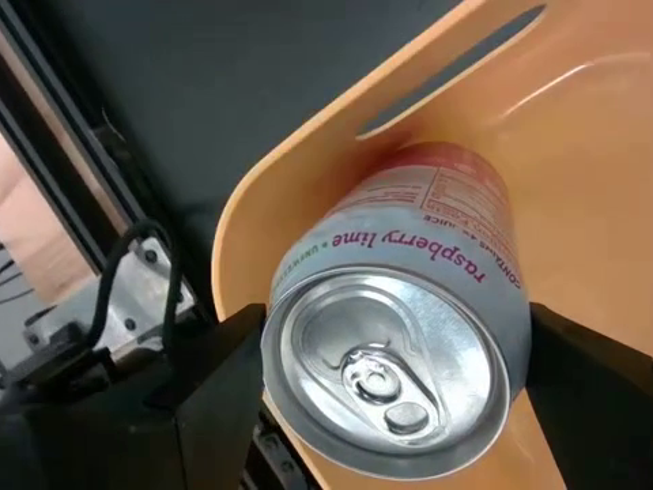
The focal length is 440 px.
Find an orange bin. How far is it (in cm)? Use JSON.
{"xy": [615, 109], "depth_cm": 18.7}
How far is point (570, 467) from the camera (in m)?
0.079
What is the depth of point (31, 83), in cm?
29.0
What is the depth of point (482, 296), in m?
0.087
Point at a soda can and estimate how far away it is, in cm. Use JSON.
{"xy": [395, 342], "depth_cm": 9.3}
